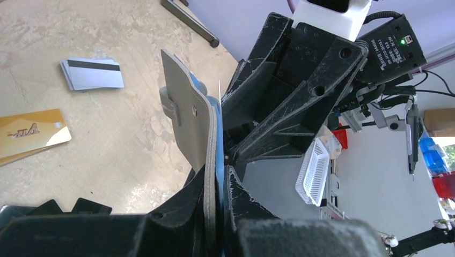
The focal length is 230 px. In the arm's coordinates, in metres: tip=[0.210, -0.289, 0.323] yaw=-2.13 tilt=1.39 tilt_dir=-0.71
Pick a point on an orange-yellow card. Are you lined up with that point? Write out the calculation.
Orange-yellow card: pixel (34, 131)
Spot straight below the gripper: (90, 216)
Gap right in the image ≈ -0.105 m
Gap up in the image ≈ 0.104 m
Image right, in the arm's axes = (cos(yaw), sin(yaw)) = (cos(-2.13), sin(-2.13)) = (-0.531, -0.848)
Image up, in the arm's axes = (-sin(yaw), cos(yaw)) = (0.848, -0.531)
Move = gap right × image right + gap up × image up = -0.105 × (-0.531, -0.848) + 0.104 × (0.848, -0.531) = (0.144, 0.034) m
New position = tip + move = (0.210, -0.289) + (0.144, 0.034) = (0.354, -0.255) m
Length of the move = √(0.144² + 0.034²) = 0.148 m
Lined up (within 0.02 m)? 0.148 ≥ 0.02, so no
